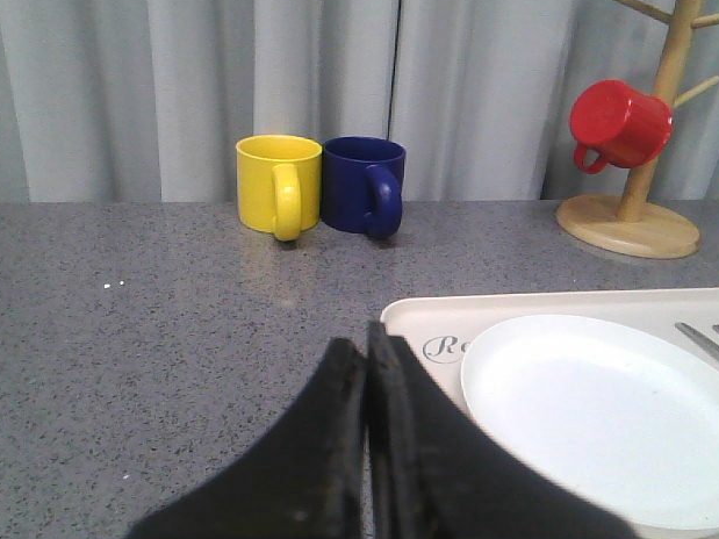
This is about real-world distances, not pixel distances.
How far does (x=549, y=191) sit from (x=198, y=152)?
0.439 metres

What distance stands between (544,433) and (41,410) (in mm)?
308

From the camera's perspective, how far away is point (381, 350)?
0.111 m

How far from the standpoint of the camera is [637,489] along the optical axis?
323 millimetres

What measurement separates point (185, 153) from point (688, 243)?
21.49 inches

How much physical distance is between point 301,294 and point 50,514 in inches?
9.58

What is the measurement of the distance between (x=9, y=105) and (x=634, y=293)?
635mm

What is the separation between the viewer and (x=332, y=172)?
58.2 cm

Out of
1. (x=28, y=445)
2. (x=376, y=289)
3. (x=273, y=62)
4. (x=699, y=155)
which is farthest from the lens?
(x=699, y=155)

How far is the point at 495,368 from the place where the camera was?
1.337ft

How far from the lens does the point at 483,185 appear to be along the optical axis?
69.9 cm

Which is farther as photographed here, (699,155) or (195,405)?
(699,155)

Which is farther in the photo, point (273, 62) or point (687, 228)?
point (687, 228)

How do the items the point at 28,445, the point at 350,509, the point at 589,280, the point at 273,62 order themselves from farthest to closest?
the point at 273,62, the point at 589,280, the point at 28,445, the point at 350,509

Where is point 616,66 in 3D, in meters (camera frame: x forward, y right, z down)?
(0.655, 0.298, -0.236)

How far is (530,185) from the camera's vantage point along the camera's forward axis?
70.3cm

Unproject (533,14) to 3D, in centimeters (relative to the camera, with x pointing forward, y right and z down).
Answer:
(60.0, 18.6, -27.2)

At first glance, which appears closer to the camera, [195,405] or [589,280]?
[195,405]

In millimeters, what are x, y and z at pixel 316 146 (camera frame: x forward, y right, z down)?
(602, -46, -131)

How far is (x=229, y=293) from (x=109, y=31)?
0.322 m

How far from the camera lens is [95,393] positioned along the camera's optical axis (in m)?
0.371

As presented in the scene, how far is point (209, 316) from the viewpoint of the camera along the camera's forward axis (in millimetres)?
452

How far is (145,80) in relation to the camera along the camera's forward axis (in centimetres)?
60.6
